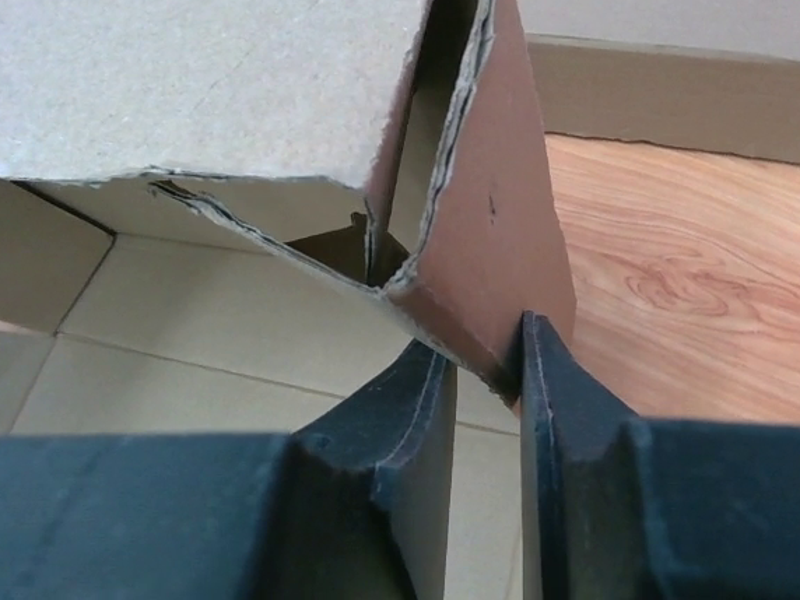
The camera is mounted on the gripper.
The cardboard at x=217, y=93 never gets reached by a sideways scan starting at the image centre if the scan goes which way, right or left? Right.
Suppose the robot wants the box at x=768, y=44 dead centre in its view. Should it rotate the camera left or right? Right.
